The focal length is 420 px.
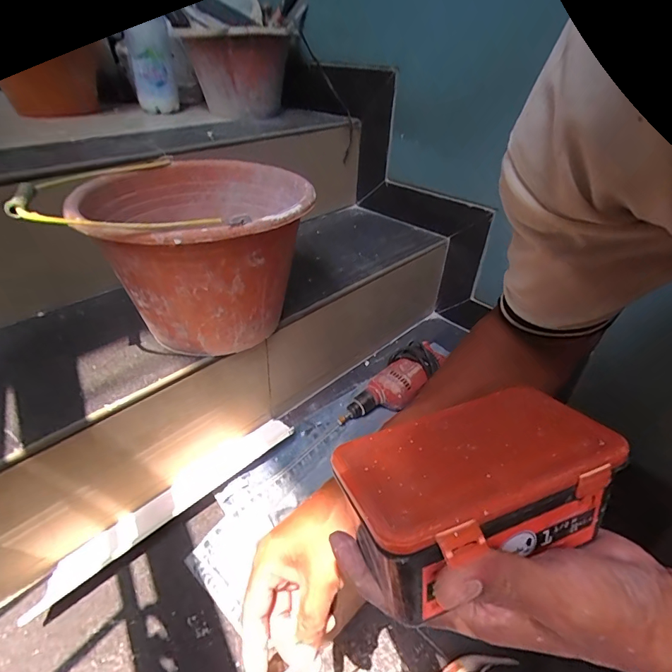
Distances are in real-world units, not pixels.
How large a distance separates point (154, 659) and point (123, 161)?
668 mm

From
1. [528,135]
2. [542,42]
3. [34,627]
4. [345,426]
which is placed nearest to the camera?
[528,135]

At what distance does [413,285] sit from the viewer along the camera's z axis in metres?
0.90

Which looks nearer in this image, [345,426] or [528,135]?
[528,135]

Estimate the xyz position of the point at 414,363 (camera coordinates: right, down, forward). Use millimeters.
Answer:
(144, 51, 762)

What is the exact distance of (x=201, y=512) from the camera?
594 millimetres

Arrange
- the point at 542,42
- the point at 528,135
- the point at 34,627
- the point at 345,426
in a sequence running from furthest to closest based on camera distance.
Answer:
the point at 542,42
the point at 345,426
the point at 34,627
the point at 528,135

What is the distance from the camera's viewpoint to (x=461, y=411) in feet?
0.86

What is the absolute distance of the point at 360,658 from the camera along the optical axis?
633 millimetres

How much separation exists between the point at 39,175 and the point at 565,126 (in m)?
0.65

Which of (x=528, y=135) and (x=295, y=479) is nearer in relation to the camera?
(x=528, y=135)

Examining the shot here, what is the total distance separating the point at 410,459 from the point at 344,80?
3.158 ft

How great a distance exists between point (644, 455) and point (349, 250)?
64.3 cm

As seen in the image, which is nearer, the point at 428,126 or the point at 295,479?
the point at 295,479

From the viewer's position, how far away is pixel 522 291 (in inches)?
13.62

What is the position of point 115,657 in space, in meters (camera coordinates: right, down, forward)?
(-0.242, 0.353, 0.458)

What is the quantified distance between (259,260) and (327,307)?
239 millimetres

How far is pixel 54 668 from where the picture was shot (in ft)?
1.47

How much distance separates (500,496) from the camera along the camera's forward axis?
191 millimetres

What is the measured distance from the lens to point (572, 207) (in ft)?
0.86

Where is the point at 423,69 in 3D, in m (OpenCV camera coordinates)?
(0.180, -0.552, 0.863)

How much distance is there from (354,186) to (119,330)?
67.1 centimetres

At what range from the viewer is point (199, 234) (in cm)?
42.4
